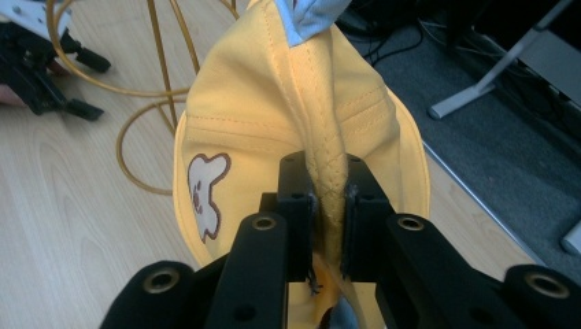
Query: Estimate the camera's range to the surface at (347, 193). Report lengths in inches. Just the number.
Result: 3.4
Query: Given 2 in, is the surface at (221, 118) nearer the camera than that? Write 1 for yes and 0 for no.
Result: 0
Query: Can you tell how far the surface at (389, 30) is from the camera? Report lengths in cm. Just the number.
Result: 168.3
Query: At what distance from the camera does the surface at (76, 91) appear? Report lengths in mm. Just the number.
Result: 430
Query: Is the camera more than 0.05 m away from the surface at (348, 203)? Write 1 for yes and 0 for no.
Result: 1
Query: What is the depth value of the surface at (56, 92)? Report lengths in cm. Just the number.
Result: 36.2
